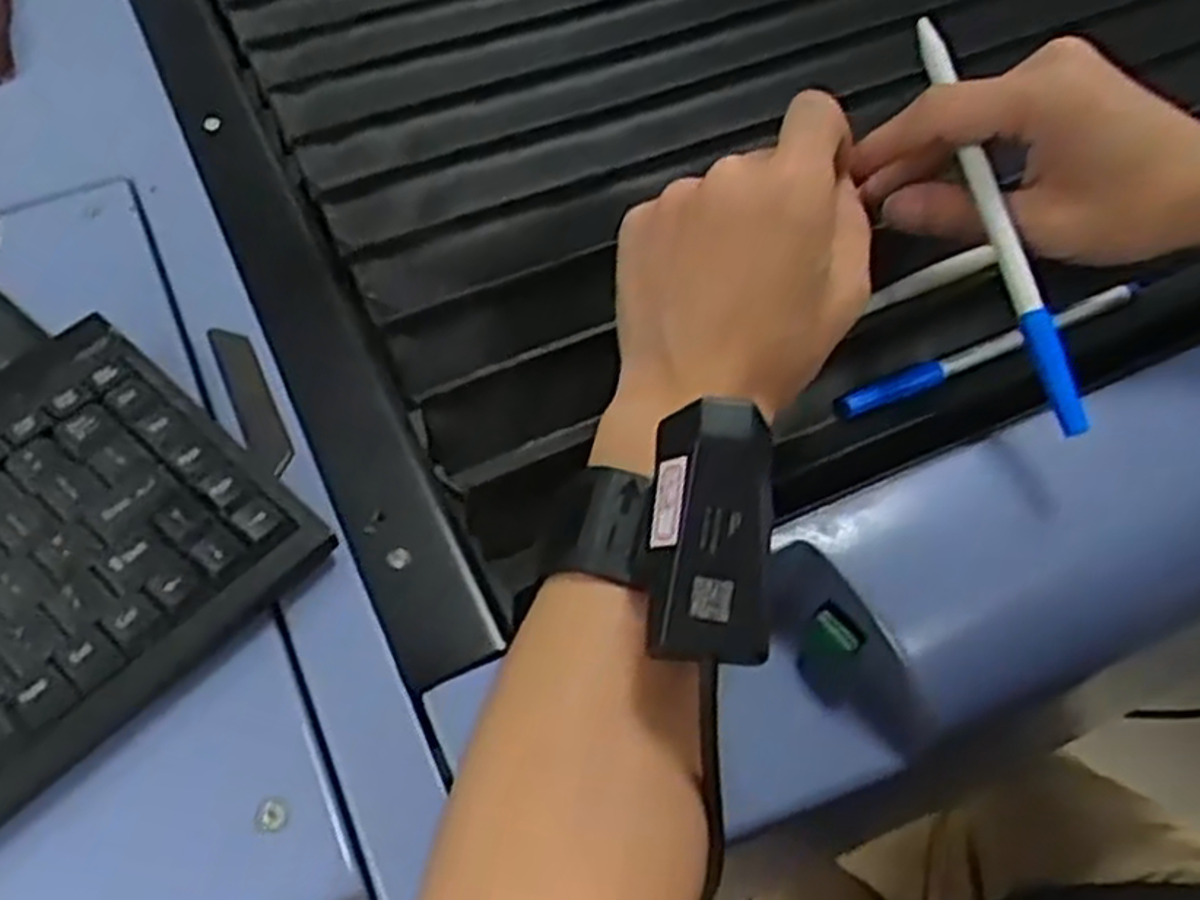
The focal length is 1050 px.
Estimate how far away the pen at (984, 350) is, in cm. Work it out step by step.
Edges: (835, 411), (1134, 295)
Physical size across the view ~ 13.9 cm
Size in pixels = sqrt((1134 - 835)**2 + (411 - 295)**2) = 321 px
Distance from the camera = focal length * physical size / size in pixels = 1050 * 13.9 / 321 = 45.5 cm
